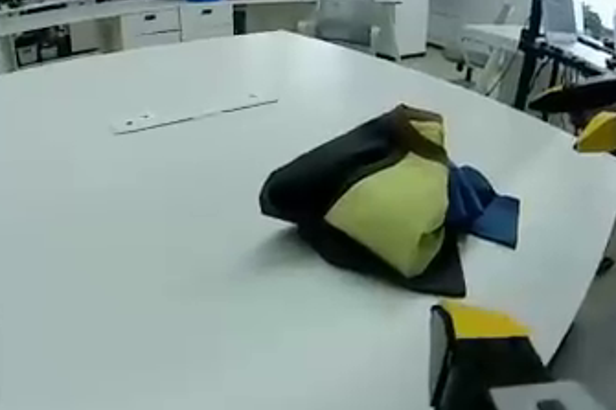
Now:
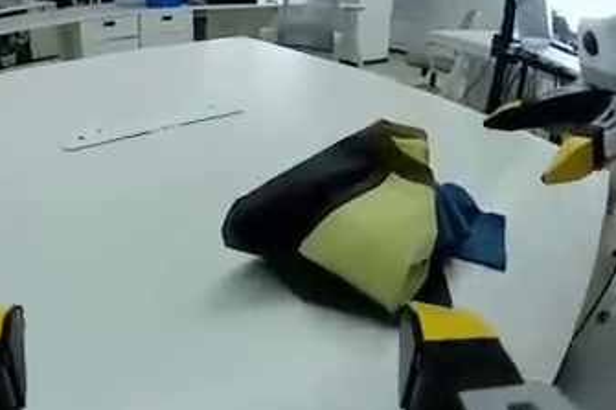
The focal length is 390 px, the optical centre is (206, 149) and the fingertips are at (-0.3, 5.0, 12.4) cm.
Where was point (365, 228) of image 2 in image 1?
[383, 201]
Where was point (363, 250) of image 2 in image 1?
[381, 220]
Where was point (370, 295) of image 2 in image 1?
[388, 260]
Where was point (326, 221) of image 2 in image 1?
[349, 193]
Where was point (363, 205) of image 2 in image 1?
[382, 179]
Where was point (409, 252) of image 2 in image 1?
[422, 223]
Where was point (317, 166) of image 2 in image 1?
[343, 144]
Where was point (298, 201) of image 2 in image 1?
[326, 174]
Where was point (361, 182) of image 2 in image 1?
[382, 159]
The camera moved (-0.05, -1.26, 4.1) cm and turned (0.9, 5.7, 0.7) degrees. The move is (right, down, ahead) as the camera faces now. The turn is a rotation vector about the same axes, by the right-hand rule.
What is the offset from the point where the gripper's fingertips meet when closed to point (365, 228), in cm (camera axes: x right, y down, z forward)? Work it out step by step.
Match in image 1: (383, 201)
Lens distortion: too large to triangulate
Estimated depth ≈ 25.5 cm
Right of the camera ≈ 11.2 cm
Down from the camera ≈ 5.6 cm
From the fingertips = (right, down, depth) - fingertips = (11.2, 5.6, 25.5) - (-0.3, 5.0, 12.4) = (11.5, 0.6, 13.1) cm
Between the fingers? no
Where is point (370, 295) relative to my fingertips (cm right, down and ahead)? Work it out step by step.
Match in image 1: (388, 260)
Lens distortion: too large to triangulate
Estimated depth ≈ 24.9 cm
Right of the camera ≈ 11.8 cm
Down from the camera ≈ 10.5 cm
From the fingertips = (right, down, depth) - fingertips = (11.8, 10.5, 24.9) - (-0.3, 5.0, 12.4) = (12.1, 5.5, 12.5) cm
Between the fingers? no
